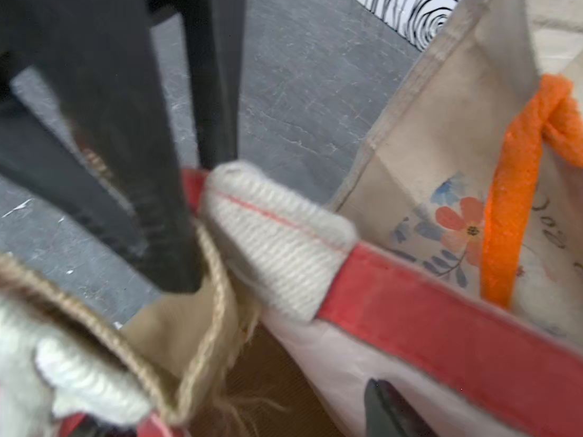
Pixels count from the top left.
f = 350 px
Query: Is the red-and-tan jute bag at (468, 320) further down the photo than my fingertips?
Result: no
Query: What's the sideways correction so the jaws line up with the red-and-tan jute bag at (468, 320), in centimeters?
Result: 4.8 centimeters right
